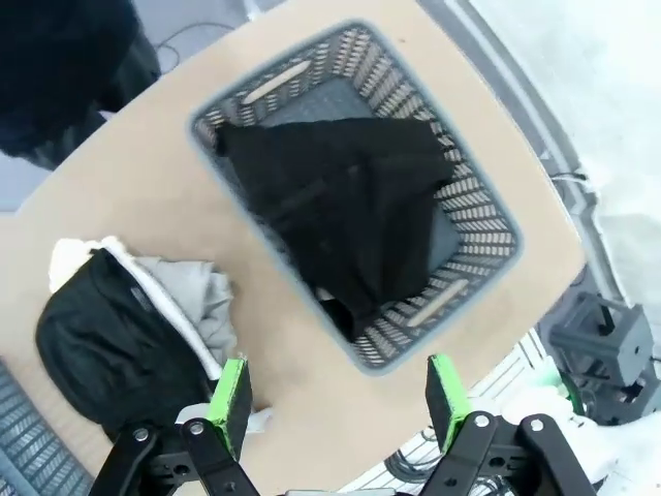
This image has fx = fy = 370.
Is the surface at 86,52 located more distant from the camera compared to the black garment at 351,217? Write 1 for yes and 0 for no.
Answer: 1
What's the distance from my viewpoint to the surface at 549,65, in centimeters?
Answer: 127 cm.
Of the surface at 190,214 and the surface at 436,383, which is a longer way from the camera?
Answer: The surface at 190,214.
